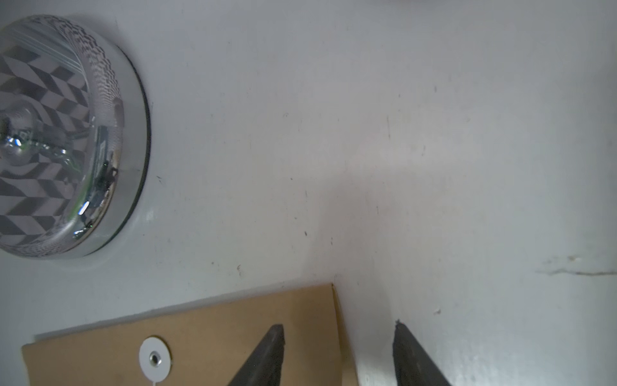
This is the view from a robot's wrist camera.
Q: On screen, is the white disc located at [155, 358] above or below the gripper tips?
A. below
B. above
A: A. below
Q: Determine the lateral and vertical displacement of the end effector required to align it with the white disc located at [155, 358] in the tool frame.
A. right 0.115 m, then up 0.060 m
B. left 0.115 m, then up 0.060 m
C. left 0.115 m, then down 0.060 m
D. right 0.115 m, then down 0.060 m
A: C. left 0.115 m, then down 0.060 m
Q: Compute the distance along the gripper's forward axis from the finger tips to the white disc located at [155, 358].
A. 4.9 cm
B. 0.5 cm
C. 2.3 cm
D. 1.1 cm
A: C. 2.3 cm
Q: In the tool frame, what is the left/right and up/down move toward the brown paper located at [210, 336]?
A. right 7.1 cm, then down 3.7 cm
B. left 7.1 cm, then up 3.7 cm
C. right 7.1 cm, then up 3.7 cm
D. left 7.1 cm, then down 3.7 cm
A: D. left 7.1 cm, then down 3.7 cm
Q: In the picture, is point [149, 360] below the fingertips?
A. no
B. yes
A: B. yes
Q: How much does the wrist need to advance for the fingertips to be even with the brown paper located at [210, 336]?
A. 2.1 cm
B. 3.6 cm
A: A. 2.1 cm
